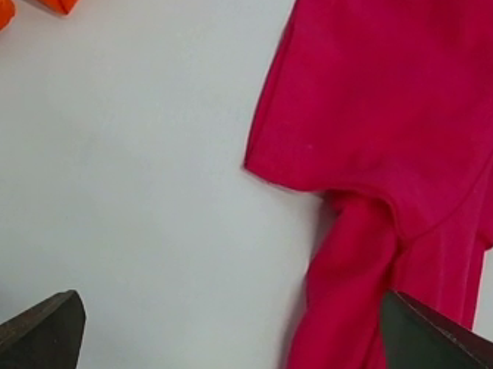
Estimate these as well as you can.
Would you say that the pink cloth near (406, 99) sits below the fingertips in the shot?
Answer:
no
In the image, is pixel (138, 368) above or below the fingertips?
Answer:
below
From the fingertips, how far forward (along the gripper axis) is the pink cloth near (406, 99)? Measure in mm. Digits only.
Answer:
216
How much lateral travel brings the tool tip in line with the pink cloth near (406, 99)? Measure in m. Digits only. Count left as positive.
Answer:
-0.11
